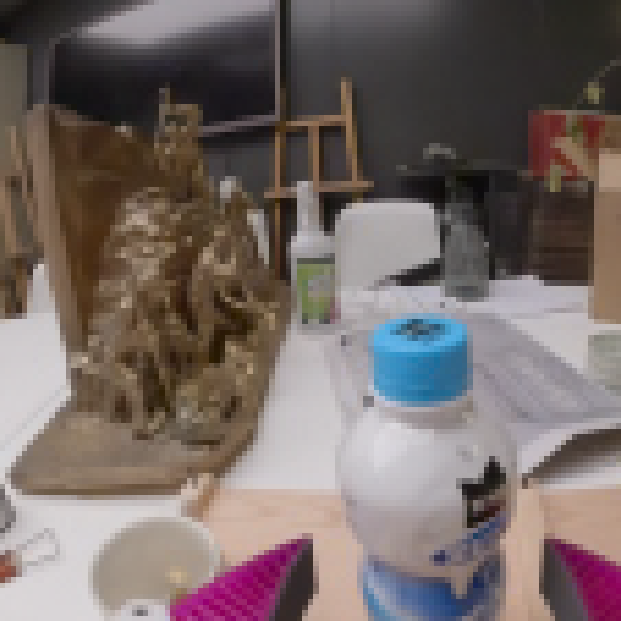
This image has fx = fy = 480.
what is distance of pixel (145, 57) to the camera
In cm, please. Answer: ~227.6 cm
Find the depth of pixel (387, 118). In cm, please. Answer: ~220.9 cm
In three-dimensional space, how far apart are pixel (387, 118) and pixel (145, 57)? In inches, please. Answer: ~55.5 in
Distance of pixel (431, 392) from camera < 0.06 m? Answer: no
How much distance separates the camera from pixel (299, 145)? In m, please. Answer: ~2.339 m
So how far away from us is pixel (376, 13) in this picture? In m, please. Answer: ~2.059 m
